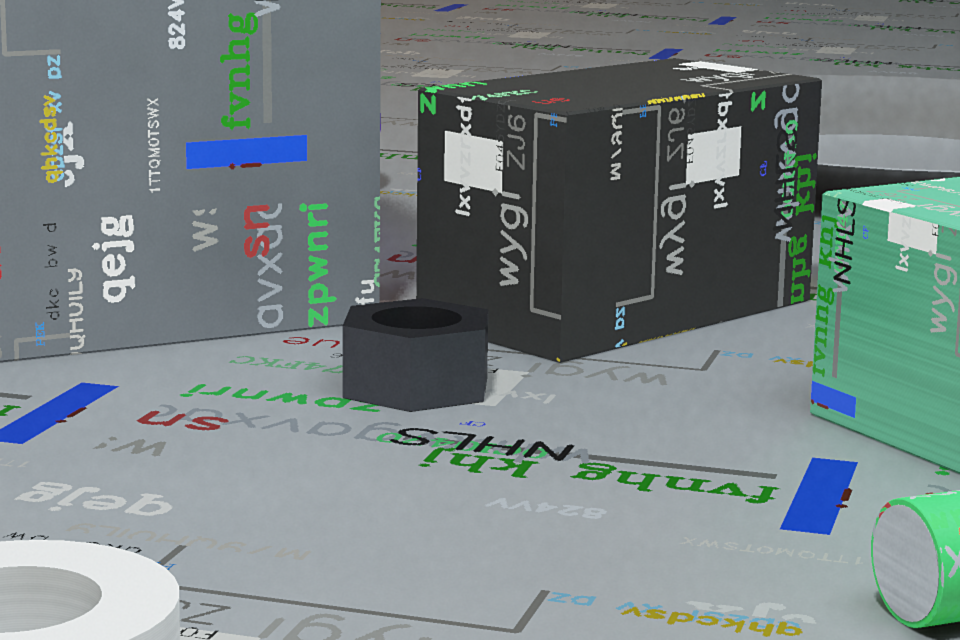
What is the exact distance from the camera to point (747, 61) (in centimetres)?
127.6

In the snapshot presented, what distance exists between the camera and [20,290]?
59.7 centimetres

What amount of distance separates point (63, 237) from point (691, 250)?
0.614 ft

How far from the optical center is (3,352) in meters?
0.599

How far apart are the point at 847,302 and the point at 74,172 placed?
0.720ft

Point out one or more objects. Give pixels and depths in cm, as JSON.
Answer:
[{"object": "box", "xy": [617, 200], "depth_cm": 61.2}]

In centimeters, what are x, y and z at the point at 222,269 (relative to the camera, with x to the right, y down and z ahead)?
(-7.6, -1.5, 62.3)

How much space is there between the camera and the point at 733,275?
25.83 inches

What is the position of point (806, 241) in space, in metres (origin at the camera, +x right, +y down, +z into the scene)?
(0.105, -0.025, 0.679)

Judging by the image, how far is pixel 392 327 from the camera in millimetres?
565

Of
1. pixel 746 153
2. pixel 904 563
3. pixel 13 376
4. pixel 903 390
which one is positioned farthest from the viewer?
pixel 746 153

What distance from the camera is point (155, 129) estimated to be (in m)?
0.604

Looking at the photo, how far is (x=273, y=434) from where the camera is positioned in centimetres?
53.9

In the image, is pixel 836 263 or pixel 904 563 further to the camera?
pixel 836 263

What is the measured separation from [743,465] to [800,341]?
0.408 feet

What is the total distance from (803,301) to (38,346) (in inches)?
9.69

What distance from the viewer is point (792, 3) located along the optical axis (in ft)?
5.306

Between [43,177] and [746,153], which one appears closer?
[43,177]
